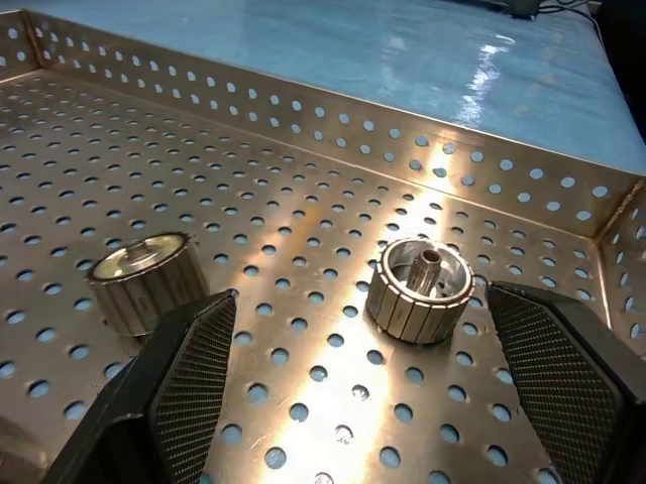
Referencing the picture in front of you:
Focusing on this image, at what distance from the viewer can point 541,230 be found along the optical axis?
0.699 ft

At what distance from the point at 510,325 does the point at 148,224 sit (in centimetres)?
16.1

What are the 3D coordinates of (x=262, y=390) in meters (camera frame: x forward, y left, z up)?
(0.136, 0.021, -0.049)

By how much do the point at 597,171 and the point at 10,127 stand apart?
323mm

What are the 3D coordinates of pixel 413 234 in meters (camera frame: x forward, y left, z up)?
(0.201, -0.045, 0.006)

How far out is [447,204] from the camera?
0.729ft

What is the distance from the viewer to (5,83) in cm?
27.7

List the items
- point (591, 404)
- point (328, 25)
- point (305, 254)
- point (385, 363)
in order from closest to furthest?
1. point (591, 404)
2. point (385, 363)
3. point (305, 254)
4. point (328, 25)

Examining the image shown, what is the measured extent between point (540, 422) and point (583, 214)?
15.8 centimetres

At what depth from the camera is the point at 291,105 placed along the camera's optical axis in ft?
0.776

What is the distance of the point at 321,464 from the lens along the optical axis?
12.1 centimetres

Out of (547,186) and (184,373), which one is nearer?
(184,373)

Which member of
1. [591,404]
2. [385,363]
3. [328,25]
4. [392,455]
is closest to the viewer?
[591,404]

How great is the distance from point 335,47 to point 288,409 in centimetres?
37.0

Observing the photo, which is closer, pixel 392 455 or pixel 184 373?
pixel 184 373

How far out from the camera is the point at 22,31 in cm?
28.2

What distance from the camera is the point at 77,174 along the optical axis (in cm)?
21.1

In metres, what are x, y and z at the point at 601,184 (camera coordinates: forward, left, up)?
(0.190, -0.133, 0.030)

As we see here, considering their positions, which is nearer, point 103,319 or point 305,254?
point 103,319

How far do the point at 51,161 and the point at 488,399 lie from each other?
0.803 feet

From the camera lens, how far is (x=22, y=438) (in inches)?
4.69

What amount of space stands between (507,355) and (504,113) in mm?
279

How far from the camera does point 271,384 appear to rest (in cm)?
13.8
